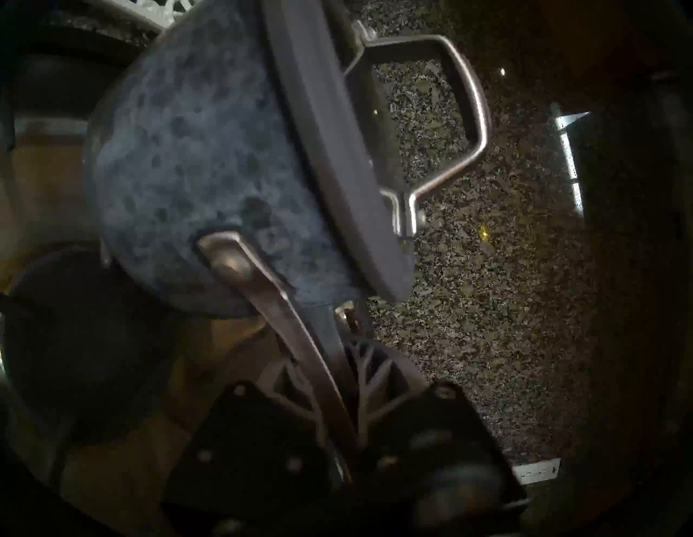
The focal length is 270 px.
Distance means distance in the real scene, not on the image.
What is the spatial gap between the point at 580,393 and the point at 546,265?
0.876ft

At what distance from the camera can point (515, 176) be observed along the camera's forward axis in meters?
0.386

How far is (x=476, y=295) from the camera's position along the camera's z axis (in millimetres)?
439

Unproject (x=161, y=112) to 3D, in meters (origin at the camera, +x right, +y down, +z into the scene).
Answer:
(-0.047, -0.040, 0.059)

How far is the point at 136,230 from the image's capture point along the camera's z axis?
0.074m

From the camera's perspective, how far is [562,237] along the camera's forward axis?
38.0 centimetres

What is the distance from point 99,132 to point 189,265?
0.173 feet

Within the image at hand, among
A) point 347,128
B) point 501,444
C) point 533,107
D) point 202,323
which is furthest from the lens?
point 501,444

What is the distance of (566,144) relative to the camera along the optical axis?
1.151 ft

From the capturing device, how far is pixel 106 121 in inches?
2.59

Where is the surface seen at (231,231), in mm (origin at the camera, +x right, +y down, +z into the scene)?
(-29, -9, 69)

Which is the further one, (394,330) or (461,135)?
(394,330)

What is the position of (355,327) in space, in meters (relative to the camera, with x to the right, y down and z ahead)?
(0.019, 0.087, 0.374)

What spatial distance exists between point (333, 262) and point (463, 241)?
414mm

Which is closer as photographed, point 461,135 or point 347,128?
point 347,128

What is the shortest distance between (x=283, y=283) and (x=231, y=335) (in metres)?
0.104

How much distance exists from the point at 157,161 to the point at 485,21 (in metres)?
0.554

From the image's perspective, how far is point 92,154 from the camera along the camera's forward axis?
69 mm

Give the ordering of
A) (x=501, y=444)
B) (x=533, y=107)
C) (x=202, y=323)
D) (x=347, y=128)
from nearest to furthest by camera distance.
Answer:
(x=347, y=128)
(x=202, y=323)
(x=533, y=107)
(x=501, y=444)

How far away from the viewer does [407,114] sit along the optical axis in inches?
16.36

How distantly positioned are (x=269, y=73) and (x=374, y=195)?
0.117 ft

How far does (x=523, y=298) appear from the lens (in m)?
0.415

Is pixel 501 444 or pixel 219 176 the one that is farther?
pixel 501 444
